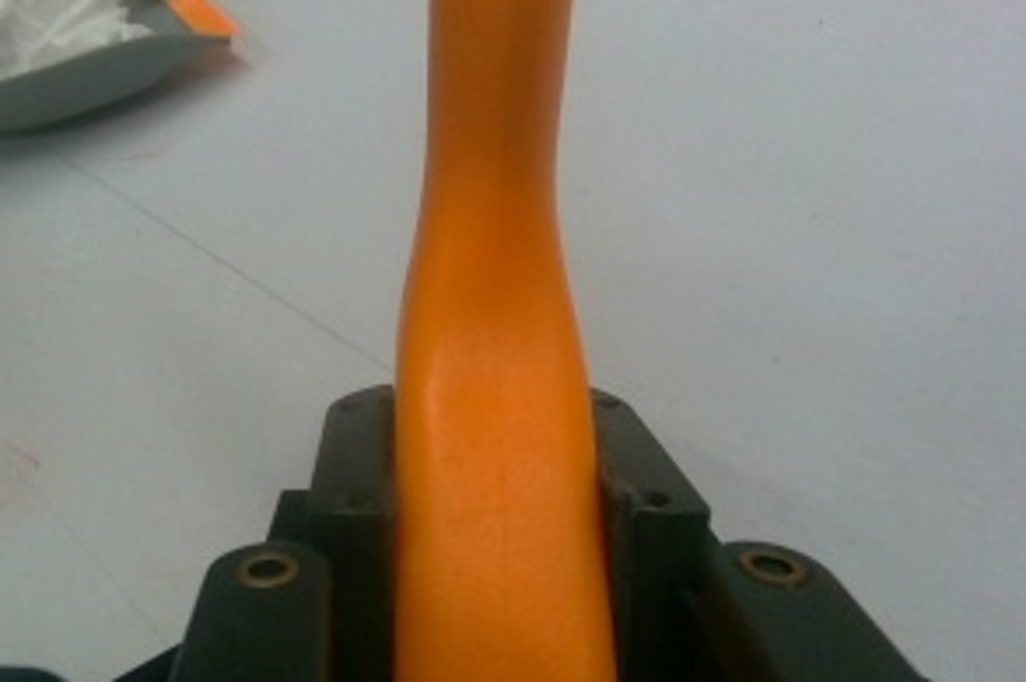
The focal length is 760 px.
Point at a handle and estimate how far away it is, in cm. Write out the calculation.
Pixel: (498, 316)
Opposite edges: (394, 410), (590, 403)
Size in pixels = √((590 − 394)² + (410 − 403)²) = 196 px
True size ≈ 2.3 cm
Depth = focal length × true size ÷ size in pixels = 760 × 2.3 ÷ 196 = 8.9 cm
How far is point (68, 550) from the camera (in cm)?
20.5
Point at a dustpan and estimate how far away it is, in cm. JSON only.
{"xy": [57, 82], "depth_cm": 30.3}
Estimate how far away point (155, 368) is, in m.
0.236
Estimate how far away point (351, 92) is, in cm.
29.7
